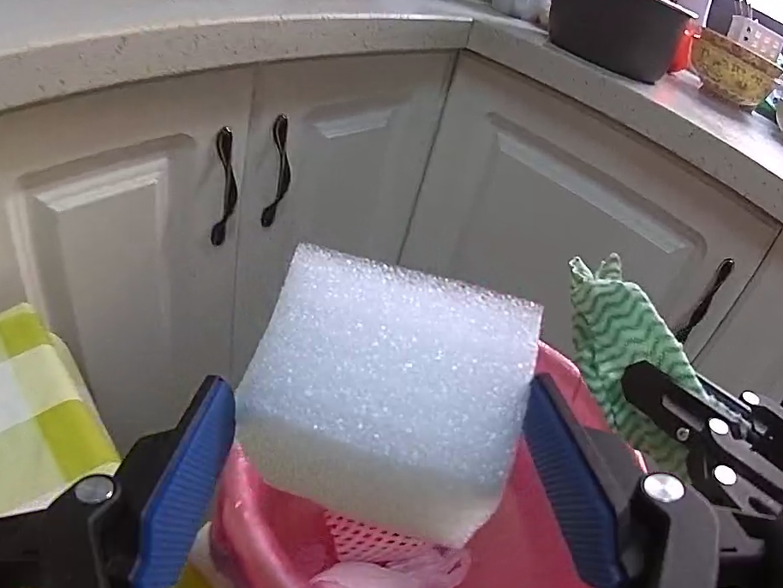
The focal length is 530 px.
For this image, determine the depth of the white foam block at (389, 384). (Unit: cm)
11.4 cm.

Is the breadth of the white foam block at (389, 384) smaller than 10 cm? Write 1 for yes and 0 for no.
1

